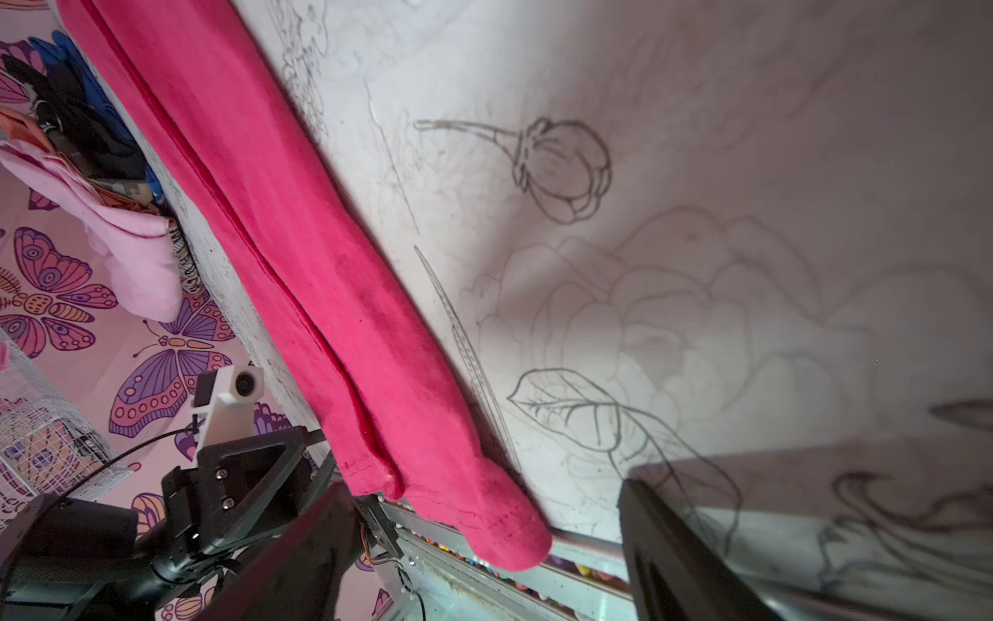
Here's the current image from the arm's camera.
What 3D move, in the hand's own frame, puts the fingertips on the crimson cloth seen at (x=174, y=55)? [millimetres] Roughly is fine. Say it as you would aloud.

left: one hundred forty-nine millimetres; up: one hundred thirteen millimetres; forward: one hundred thirty-one millimetres

